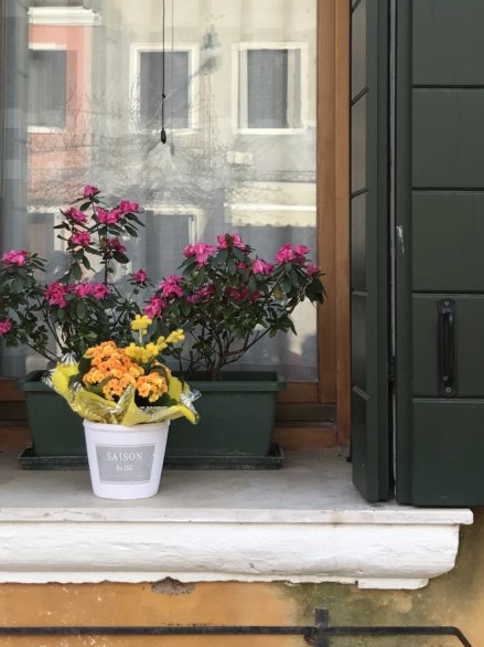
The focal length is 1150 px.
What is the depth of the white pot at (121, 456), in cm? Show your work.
Endpoints: (83, 429), (169, 429)
Actual span ≈ 24.8 cm
Span in the image = 169 - 83 = 86 px
Depth = focal length * actual span / span in the image = 1150 * 24.8 / 86 = 331.6 cm
